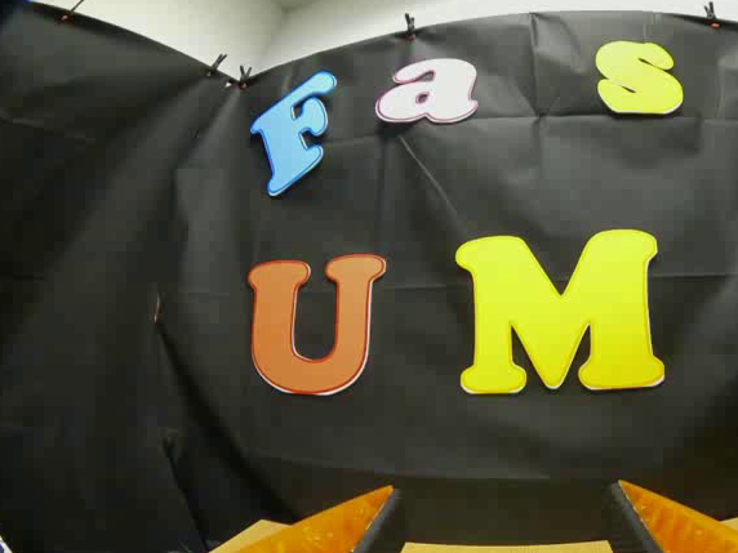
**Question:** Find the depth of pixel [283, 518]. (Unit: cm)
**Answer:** 70.4 cm

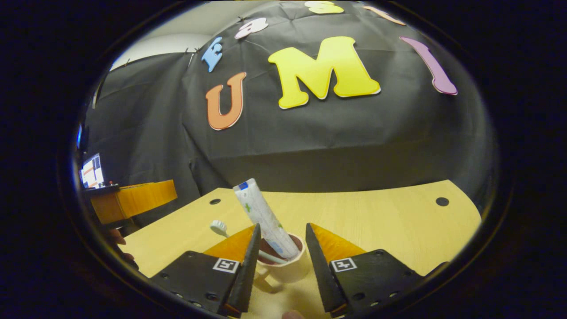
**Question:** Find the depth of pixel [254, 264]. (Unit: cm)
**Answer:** 8.6 cm

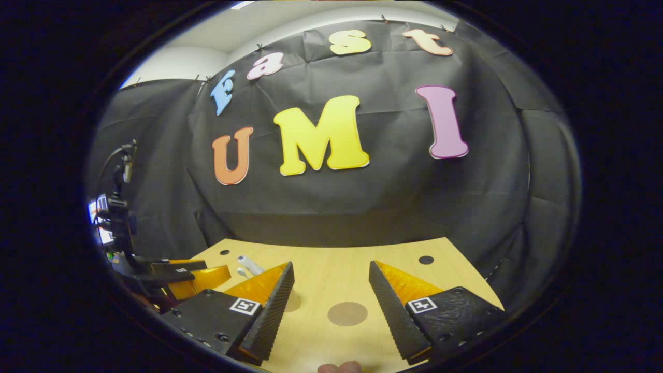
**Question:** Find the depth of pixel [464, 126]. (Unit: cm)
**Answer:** 40.5 cm

